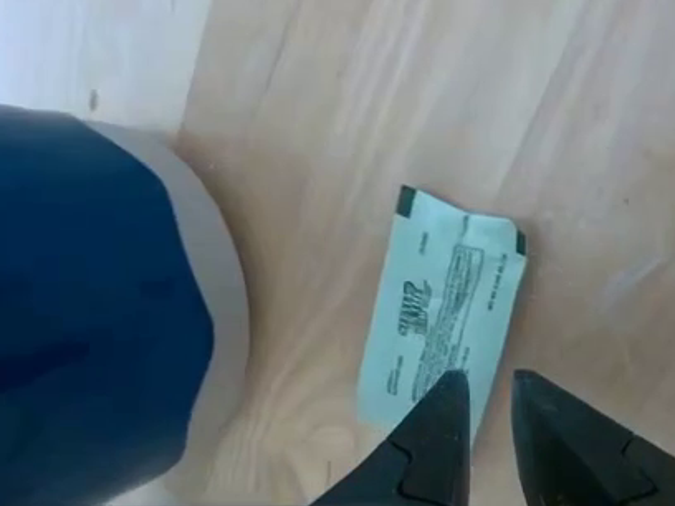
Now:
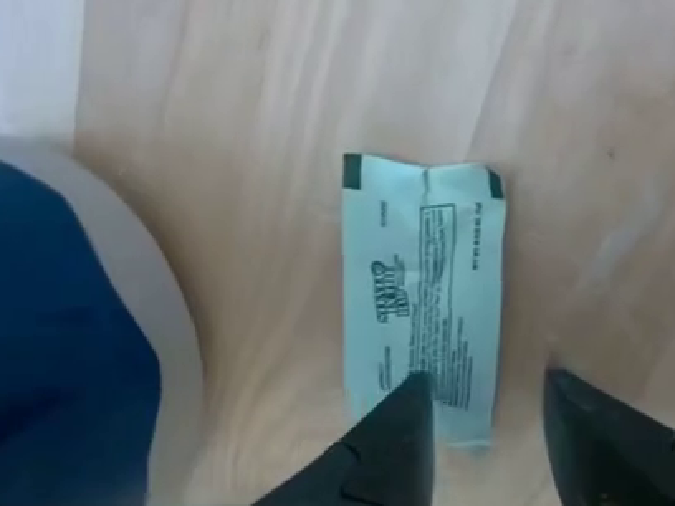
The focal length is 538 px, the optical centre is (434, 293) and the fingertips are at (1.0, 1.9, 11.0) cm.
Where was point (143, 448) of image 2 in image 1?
[186, 406]
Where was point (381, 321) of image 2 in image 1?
[401, 333]
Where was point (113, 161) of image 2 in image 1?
[205, 157]
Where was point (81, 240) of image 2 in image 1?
[172, 214]
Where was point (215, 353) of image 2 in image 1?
[261, 332]
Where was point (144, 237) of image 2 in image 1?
[220, 225]
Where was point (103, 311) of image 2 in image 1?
[176, 284]
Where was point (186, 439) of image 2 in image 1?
[226, 402]
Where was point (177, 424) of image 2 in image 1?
[221, 386]
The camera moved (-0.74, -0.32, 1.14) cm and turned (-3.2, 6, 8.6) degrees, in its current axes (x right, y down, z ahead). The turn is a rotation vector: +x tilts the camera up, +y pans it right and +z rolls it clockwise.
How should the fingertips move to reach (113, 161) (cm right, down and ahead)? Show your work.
Same point in image 1: (205, 157)
Lens distortion: small
Corrected for the turn = (205, 157) rotated by (3.2, -6, -8.6) degrees = (109, 159)
Shift in x = 109 - 113 = -4 px, too small to triangulate
Depth by eye ≈ 11.8 cm
Right of the camera = (x - centre x) · depth / focal length = (113 - 434) · 11.8 / 538 = -7.0 cm
Down from the camera = (y - centre y) · depth / focal length = (161 - 293) · 11.8 / 538 = -2.9 cm
From the fingertips = (right, down, depth) - fingertips = (-7.0, -2.9, 11.8) - (1.0, 1.9, 11.0) = (-8.0, -4.8, 0.8) cm
Is that point where the fingertips would close? no
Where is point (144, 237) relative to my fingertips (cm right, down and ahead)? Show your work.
Same point in image 1: (220, 225)
Lens distortion: small, but the shift is too small to rely on once the turn is undone
Depth by eye ≈ 11.0 cm
Right of the camera = (x - centre x) · depth / focal length = (144 - 434) · 11.0 / 538 = -5.9 cm
Down from the camera = (y - centre y) · depth / focal length = (237 - 293) · 11.0 / 538 = -1.1 cm
From the fingertips = (right, down, depth) - fingertips = (-5.9, -1.1, 11.0) - (1.0, 1.9, 11.0) = (-6.9, -3.0, 0.0) cm
Is that point where the fingertips would close? no
